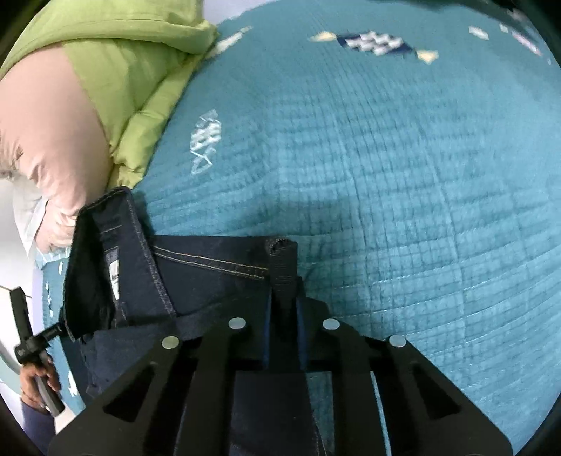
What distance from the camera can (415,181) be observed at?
0.401 feet

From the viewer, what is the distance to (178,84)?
278mm

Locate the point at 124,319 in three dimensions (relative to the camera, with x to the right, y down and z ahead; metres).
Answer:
(-0.158, 0.091, 0.164)

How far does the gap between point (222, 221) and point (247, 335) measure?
0.112 m

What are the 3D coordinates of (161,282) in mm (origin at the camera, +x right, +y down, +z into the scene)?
(-108, 48, 172)

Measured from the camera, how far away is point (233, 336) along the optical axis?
7.0 centimetres

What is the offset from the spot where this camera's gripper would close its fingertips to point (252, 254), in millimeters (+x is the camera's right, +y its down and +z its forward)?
(-20, -19, 20)

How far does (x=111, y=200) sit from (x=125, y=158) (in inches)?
2.74

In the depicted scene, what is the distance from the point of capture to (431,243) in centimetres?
10.8

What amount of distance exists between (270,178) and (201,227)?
73 millimetres

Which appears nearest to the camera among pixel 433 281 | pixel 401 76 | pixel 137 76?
pixel 433 281

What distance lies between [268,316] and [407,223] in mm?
99

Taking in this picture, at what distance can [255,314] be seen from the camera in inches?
3.39

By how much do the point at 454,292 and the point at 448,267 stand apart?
1.6 cm

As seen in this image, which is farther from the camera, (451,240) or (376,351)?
(451,240)

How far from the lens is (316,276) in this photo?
5.13 inches

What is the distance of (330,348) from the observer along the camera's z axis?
0.067m

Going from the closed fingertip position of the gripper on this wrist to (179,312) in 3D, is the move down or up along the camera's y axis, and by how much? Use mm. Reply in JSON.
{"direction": "down", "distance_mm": 32}

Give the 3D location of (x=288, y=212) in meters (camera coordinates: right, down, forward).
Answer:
(0.006, -0.012, 0.150)

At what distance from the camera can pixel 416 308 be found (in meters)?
0.101

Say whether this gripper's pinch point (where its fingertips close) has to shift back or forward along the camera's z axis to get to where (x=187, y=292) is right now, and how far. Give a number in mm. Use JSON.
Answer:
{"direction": "forward", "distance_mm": 30}

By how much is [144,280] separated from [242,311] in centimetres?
13.9

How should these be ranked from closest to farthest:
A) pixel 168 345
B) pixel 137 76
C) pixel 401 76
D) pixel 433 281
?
pixel 168 345 → pixel 433 281 → pixel 401 76 → pixel 137 76

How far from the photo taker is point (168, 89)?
26.2 centimetres

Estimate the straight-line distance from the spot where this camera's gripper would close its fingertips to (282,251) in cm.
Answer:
3.6

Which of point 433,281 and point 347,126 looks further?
point 347,126
